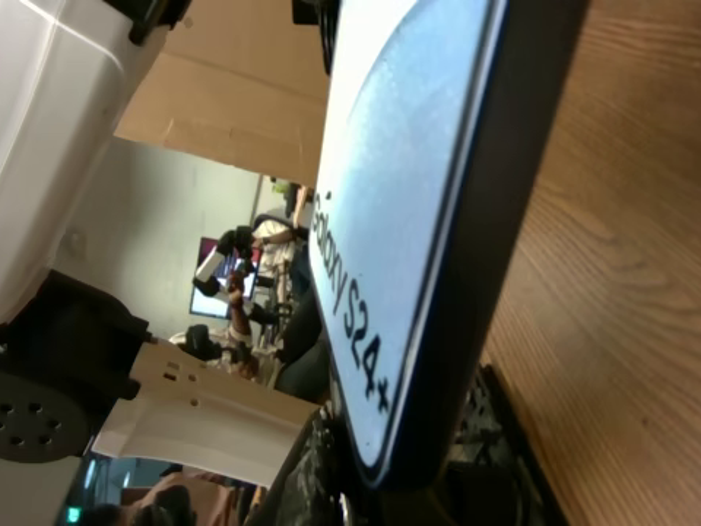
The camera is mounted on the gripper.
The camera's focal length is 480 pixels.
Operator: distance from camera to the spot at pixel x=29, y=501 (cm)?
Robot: Around 396.4 centimeters.
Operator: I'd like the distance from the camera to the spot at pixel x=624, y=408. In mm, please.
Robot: Looks like 352 millimeters.
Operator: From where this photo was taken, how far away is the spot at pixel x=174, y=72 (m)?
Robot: Looks like 0.776 meters.
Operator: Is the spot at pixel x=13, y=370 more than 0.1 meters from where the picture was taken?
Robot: Yes.
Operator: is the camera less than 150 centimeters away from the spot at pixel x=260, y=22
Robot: Yes.
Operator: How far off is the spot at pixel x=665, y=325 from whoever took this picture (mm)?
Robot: Looks like 332 millimeters.
